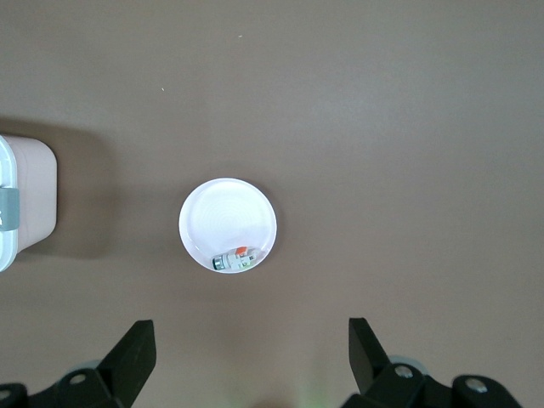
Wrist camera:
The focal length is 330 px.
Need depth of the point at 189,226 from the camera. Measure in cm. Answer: 63.0
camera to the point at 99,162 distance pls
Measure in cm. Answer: 62.5
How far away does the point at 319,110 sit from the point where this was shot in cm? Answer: 59.0
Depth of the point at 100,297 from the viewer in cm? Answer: 67.7
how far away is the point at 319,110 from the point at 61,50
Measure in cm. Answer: 47.8
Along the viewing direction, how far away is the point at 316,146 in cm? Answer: 60.2
